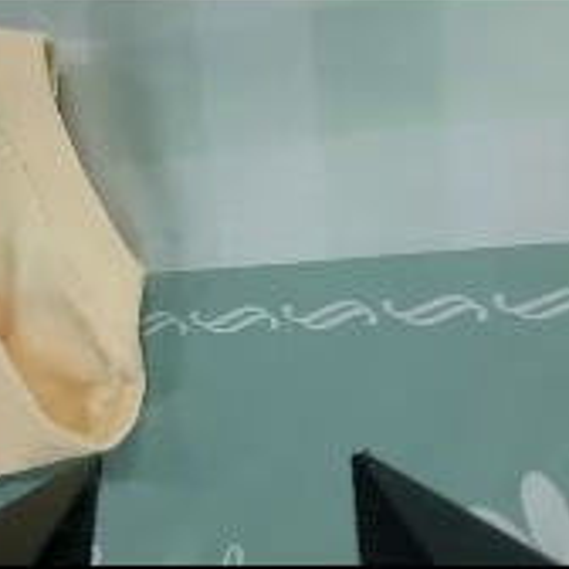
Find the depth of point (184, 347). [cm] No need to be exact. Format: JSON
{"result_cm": 30}

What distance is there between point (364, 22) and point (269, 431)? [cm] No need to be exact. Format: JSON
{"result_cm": 15}

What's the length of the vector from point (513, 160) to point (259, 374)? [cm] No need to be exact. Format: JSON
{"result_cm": 12}

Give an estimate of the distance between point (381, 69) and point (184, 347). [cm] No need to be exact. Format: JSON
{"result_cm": 12}

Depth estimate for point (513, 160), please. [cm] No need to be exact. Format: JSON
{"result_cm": 26}

